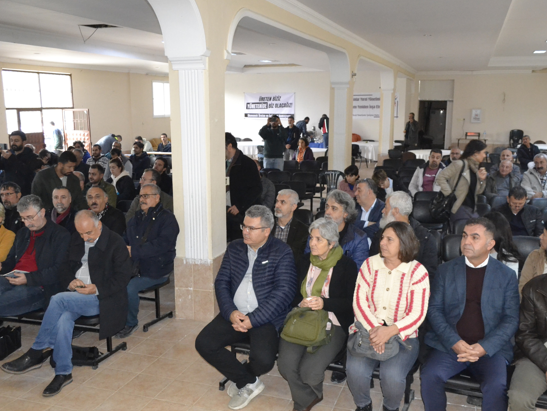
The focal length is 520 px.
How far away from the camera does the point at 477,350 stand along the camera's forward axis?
2740mm

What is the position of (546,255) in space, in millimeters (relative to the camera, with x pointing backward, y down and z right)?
(-2815, 270, 1479)

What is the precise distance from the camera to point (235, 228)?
574 cm

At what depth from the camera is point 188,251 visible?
449cm

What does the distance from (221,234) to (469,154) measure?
2944 millimetres

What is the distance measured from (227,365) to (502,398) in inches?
61.0

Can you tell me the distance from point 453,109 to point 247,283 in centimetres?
1599

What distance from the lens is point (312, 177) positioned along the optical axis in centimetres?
822

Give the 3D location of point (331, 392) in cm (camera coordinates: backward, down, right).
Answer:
(-341, 123, 39)

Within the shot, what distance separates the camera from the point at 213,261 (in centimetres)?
446

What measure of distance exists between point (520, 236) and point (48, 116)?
13856 mm

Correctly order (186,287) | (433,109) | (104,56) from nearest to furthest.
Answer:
(186,287) → (104,56) → (433,109)

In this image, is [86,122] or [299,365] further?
[86,122]

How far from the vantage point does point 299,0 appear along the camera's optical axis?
19.0 ft

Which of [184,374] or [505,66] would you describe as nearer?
[184,374]

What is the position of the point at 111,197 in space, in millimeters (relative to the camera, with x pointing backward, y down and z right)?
(-5511, -81, -1720)

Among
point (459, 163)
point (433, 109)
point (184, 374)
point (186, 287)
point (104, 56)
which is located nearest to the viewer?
point (184, 374)

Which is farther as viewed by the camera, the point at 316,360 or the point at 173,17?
the point at 173,17

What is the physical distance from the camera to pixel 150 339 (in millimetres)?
4200

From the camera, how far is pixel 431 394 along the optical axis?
2.75m

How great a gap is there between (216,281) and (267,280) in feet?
1.19

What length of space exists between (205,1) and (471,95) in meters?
15.1

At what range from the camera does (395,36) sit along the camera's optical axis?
28.9 feet
